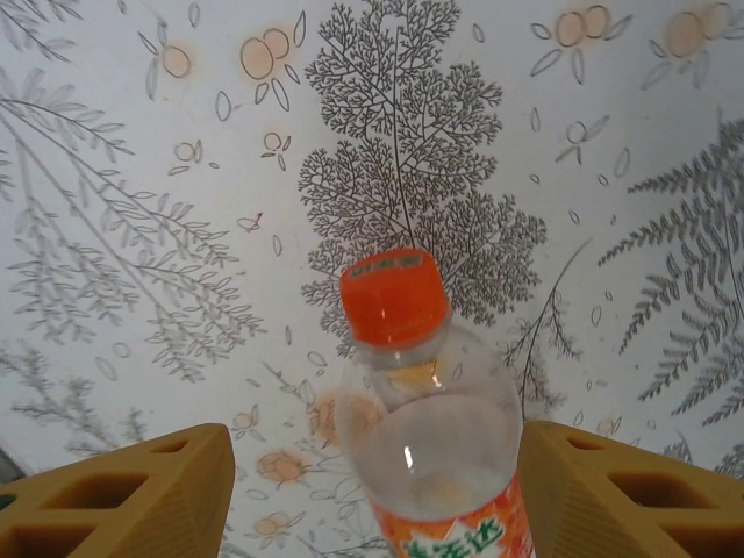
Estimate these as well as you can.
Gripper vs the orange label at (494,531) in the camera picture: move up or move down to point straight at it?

Down.

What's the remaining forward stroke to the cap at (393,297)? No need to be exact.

4 cm.

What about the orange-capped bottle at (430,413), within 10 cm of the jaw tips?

Yes.

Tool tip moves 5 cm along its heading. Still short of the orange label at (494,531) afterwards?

No.

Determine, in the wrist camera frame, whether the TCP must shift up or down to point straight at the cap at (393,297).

Up.

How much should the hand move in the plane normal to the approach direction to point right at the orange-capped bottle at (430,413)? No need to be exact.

Right 2 cm, down 3 cm.

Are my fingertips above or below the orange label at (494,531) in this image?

Above.

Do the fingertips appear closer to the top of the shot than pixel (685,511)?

Yes.

